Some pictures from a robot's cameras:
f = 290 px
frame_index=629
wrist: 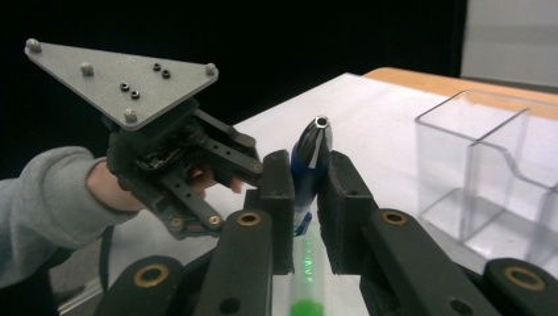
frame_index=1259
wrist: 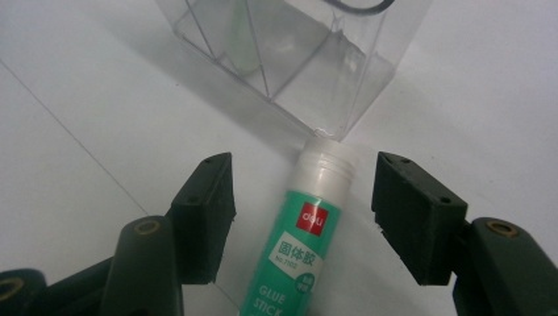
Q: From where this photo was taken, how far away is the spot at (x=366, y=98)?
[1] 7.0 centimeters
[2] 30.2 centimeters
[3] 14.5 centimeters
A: [3]
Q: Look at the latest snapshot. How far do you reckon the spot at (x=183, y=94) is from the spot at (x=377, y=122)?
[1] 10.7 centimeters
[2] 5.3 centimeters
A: [1]
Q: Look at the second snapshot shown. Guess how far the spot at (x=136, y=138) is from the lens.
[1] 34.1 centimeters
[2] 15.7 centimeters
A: [2]
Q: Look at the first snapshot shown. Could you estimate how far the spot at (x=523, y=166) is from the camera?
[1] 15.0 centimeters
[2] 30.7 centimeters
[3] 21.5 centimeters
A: [3]
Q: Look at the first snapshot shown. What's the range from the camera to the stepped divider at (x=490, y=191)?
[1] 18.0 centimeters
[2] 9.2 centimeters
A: [1]
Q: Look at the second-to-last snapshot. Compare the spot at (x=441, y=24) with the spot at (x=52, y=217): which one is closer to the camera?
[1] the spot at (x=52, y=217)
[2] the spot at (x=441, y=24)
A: [1]
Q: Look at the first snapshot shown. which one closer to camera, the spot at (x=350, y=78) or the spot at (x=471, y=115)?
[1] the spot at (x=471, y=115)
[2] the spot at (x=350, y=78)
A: [1]
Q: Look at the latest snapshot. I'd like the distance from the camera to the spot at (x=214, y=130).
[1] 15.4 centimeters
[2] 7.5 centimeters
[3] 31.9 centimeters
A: [1]
